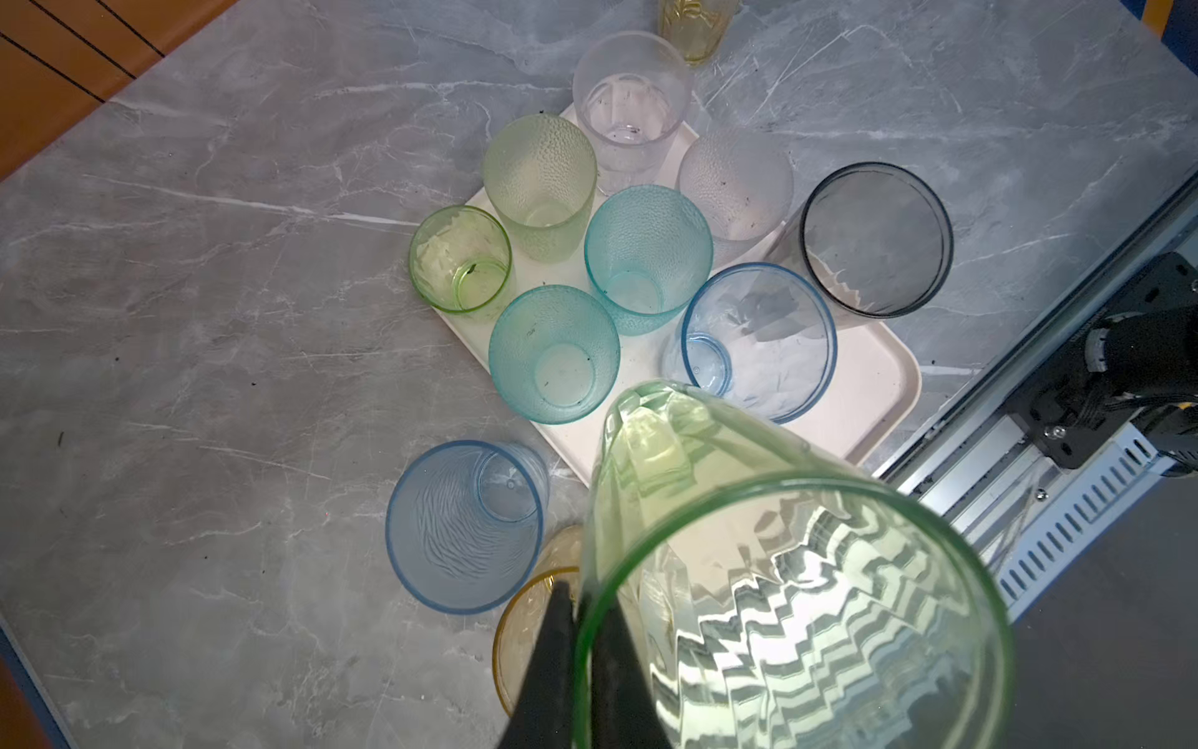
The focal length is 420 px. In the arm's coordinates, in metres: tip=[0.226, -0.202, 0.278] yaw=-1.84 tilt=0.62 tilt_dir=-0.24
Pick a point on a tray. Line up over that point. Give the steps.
Tray: at (867, 401)
Going straight down, the gripper lands at: (585, 483)
Error right in the picture ≈ 0.241 m
Error up in the picture ≈ 0.062 m
Picture right, in the arm's axes = (cos(yaw), sin(yaw)) = (cos(-1.84), sin(-1.84)) = (-0.266, -0.964)
Picture up, in the arm's axes = (-sin(yaw), cos(yaw)) = (0.964, -0.266)
Move = error right × picture right + error up × picture up = 0.241 × (-0.266, -0.964) + 0.062 × (0.964, -0.266) = (-0.004, -0.249) m
New position = tip + move = (0.226, -0.202) + (-0.004, -0.249) = (0.222, -0.451) m
Distance to move = √((-0.004)² + (-0.249)²) = 0.249 m
Lined up already (within 0.02 m)? 0.249 ≥ 0.02, so no
